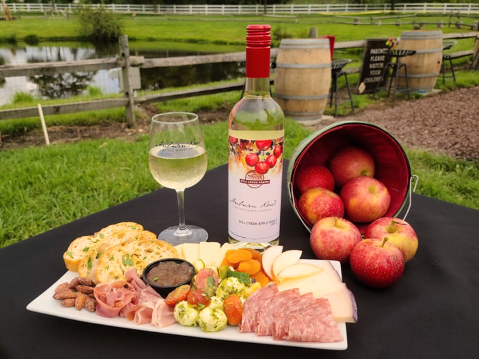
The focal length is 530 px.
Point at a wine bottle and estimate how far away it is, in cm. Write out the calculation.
Location: (256, 151)
Edges: (252, 246), (260, 25)
Size in pixels = sqrt((260 - 252)^2 + (246 - 25)^2) = 221 px
Real size: about 28.4 cm
Distance = focal length * real size / size in pixels = 530 * 28.4 / 221 = 68.1 cm
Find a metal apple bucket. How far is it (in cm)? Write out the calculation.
Location: (367, 141)
Edges: (295, 149), (417, 176)
Size in pixels = sqrt((417 - 295)^2 + (176 - 149)^2) = 125 px
Real size: about 19.2 cm
Distance = focal length * real size / size in pixels = 530 * 19.2 / 125 = 81.4 cm
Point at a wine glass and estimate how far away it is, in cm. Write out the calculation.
Location: (177, 165)
Edges: (173, 112), (184, 242)
Size in pixels = sqrt((184 - 173)^2 + (242 - 112)^2) = 130 px
Real size: about 18.5 cm
Distance = focal length * real size / size in pixels = 530 * 18.5 / 130 = 75.4 cm
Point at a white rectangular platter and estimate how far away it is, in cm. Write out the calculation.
Location: (171, 329)
Edges: (27, 305), (346, 340)
Size in pixels = sqrt((346 - 27)^2 + (340 - 305)^2) = 321 px
Real size: about 34.6 cm
Distance = focal length * real size / size in pixels = 530 * 34.6 / 321 = 57.1 cm
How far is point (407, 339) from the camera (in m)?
0.58
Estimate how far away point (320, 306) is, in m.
0.55
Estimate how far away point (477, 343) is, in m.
0.57
